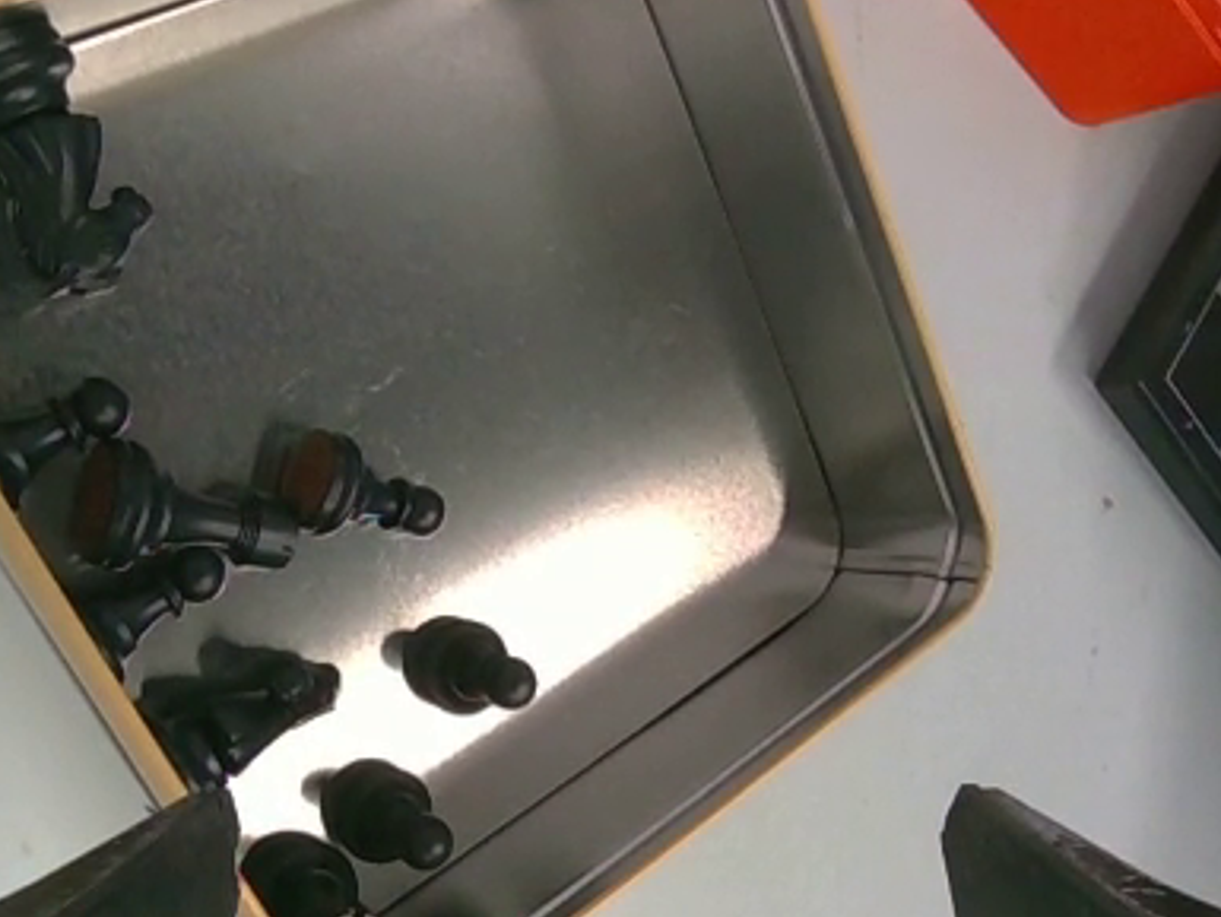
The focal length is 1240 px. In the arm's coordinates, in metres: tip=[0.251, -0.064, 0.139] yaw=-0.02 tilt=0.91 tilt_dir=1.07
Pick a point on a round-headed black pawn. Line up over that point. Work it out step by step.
Round-headed black pawn: at (299, 877)
Going straight down, the gripper lands at: (314, 681)
Error right in the picture ≈ -0.003 m
Error up in the picture ≈ -0.040 m
Picture right, in the arm's axes = (cos(yaw), sin(yaw)) = (cos(-0.02), sin(-0.02)) = (1.000, -0.020)
Picture up, in the arm's axes = (-sin(yaw), cos(yaw)) = (0.020, 1.000)
Move = error right * picture right + error up * picture up = -0.003 * (1.000, -0.020) + (-0.040) * (0.020, 1.000) = (-0.004, -0.040) m
Goal = tip + move = (0.251, -0.064) + (-0.004, -0.040) = (0.247, -0.104) m
Distance to move = sqrt((-0.004)^2 + (-0.040)^2) = 0.040 m
Lined up before the move (within 0.02 m)? 0.040 >= 0.02, so no
